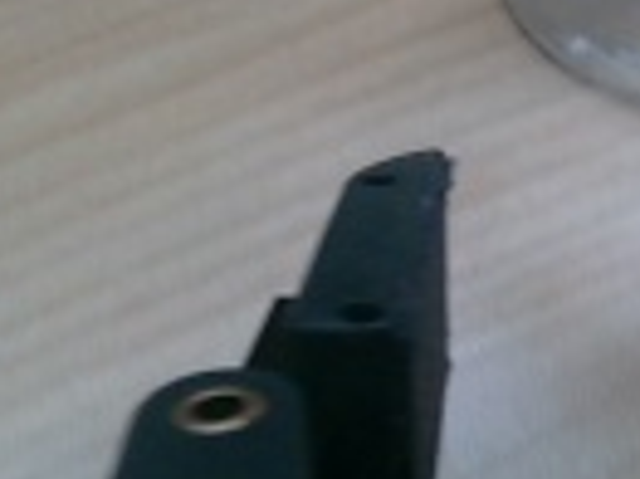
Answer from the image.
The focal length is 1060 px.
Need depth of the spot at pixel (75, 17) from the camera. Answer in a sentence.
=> From the lens, the spot at pixel (75, 17) is about 0.195 m away.
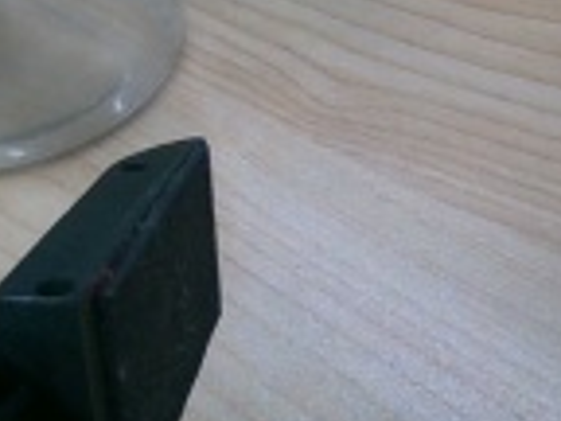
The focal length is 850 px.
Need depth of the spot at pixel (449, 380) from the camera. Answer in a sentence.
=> From the lens, the spot at pixel (449, 380) is about 0.140 m away.
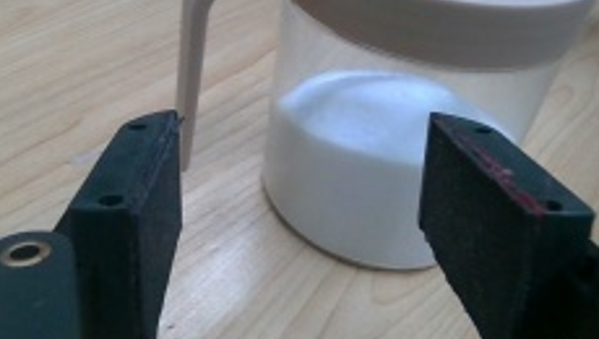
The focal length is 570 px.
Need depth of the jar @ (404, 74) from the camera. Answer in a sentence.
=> From the lens, the jar @ (404, 74) is about 0.136 m away.
